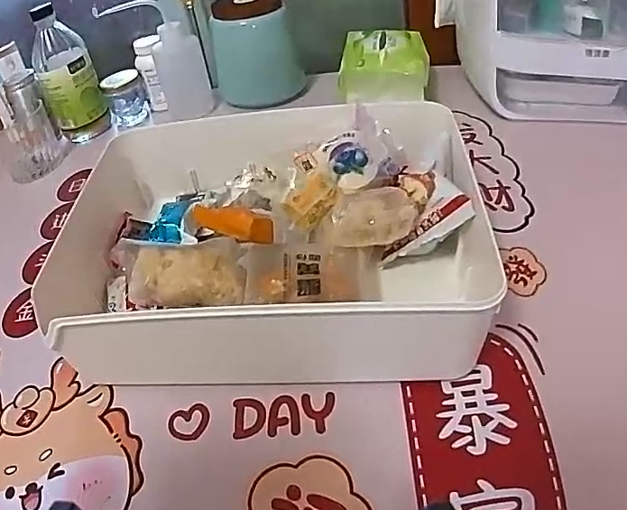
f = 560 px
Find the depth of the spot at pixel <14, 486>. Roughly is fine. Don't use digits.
thirty-three centimetres
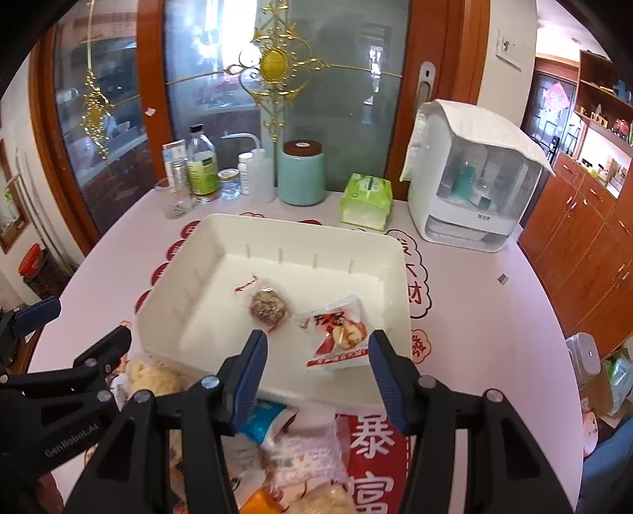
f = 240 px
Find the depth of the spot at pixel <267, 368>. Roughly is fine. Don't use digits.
twenty-nine centimetres
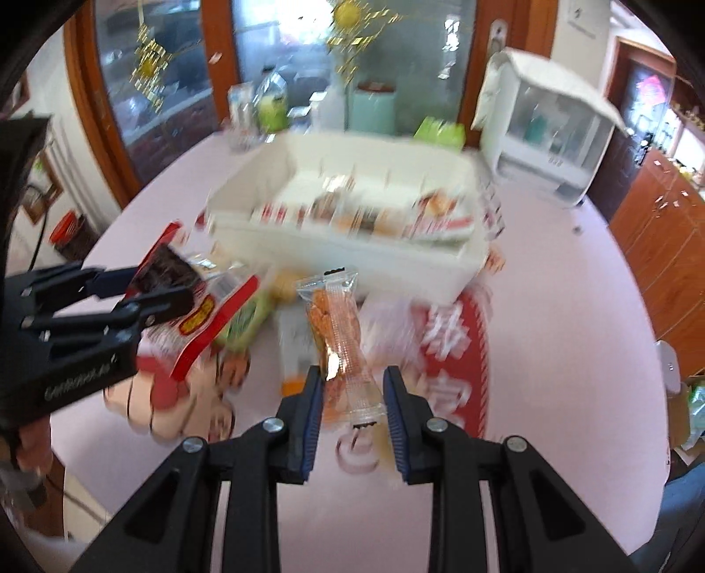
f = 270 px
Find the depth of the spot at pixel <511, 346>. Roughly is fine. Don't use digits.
twenty-seven centimetres
